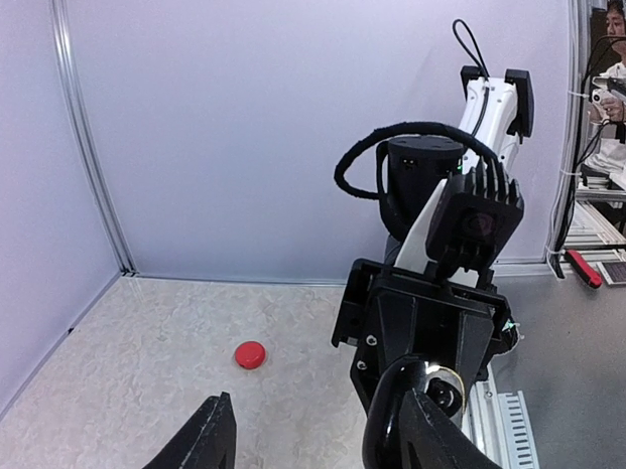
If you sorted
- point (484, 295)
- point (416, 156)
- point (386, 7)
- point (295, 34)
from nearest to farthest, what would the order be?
point (484, 295) < point (416, 156) < point (386, 7) < point (295, 34)

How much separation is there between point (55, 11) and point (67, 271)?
589mm

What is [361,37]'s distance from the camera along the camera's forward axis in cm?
53.0

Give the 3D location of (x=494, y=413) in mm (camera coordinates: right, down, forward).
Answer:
(242, 238, 392)

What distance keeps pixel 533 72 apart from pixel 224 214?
671 millimetres

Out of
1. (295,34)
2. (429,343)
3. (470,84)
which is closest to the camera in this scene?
(429,343)

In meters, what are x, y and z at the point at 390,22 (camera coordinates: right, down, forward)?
(0.128, -0.350, 0.508)

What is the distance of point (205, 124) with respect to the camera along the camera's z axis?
65.1 centimetres

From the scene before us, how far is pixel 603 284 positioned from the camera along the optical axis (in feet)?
1.826

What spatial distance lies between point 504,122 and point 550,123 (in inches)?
11.49

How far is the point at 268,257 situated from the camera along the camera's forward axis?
77.7 cm

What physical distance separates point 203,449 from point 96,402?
0.558 metres

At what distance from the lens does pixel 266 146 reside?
0.655 meters

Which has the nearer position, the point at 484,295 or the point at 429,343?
the point at 429,343

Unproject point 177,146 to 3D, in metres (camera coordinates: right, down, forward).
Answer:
(-0.277, -0.181, 0.683)

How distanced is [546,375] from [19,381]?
0.921 metres

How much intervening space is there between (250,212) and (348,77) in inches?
13.18

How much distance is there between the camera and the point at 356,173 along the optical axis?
653 mm

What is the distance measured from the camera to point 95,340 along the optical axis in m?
0.593

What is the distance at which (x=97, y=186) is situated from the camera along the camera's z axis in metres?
0.743

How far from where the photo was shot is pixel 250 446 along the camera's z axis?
1.315ft

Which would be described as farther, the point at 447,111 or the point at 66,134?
the point at 66,134

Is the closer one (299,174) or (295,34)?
(295,34)
